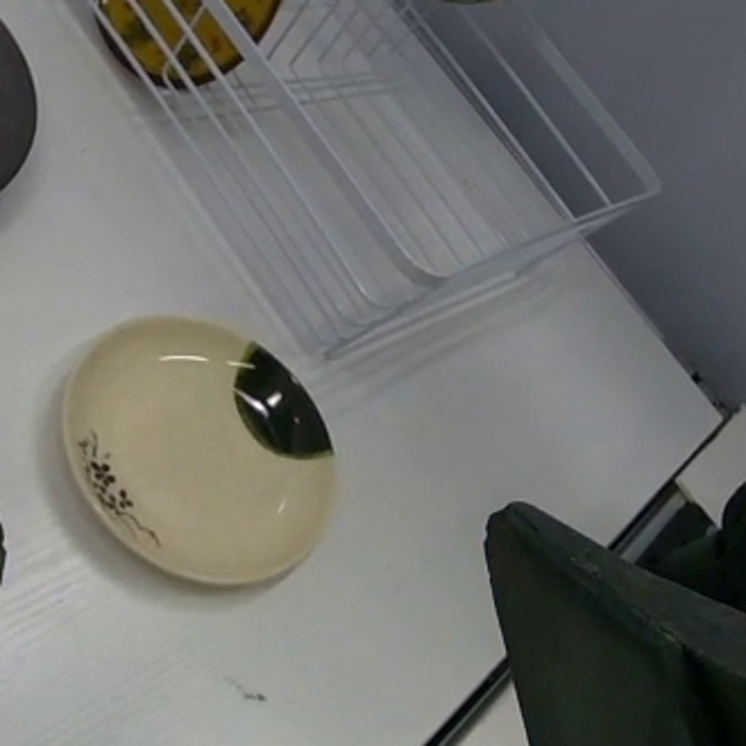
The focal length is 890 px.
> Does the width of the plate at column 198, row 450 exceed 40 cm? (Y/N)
N
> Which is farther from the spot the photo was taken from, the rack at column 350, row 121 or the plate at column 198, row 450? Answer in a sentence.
Between the rack at column 350, row 121 and the plate at column 198, row 450, the greater distance from the camera belongs to the rack.
